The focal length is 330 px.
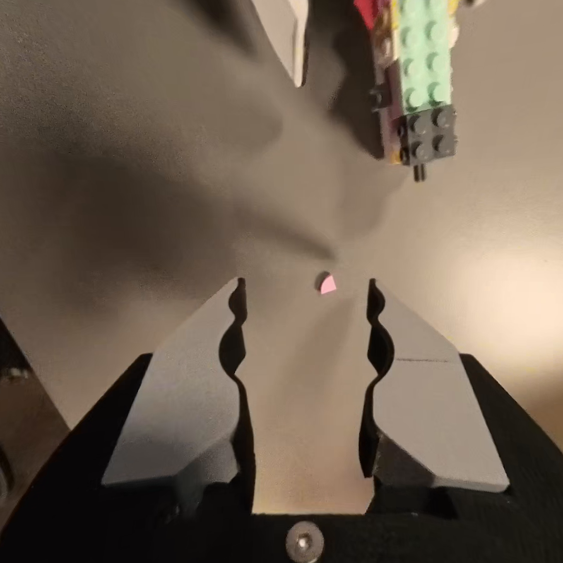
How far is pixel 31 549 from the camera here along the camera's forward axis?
0.053 meters

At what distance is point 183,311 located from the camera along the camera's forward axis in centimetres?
17.4

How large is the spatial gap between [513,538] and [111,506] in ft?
0.224

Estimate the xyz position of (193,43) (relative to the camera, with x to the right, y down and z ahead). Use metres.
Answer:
(-0.032, -0.088, 0.139)

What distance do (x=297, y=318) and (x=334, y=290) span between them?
0.024 metres

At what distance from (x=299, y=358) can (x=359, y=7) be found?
151 mm

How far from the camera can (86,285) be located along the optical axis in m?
0.170

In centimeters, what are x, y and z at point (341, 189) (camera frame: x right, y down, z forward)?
(2.8, -4.0, 15.5)

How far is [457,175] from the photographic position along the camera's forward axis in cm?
15.2

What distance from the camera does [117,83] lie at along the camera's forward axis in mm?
144

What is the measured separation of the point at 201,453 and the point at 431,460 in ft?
0.150

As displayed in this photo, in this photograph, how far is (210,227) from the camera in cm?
16.1

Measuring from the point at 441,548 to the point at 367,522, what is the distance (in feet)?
0.036

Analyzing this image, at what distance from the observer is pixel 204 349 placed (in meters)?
0.095

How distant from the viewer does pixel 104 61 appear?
14.2 centimetres

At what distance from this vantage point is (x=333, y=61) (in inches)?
5.49

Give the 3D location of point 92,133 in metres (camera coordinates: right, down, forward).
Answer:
(-0.076, -0.058, 0.150)
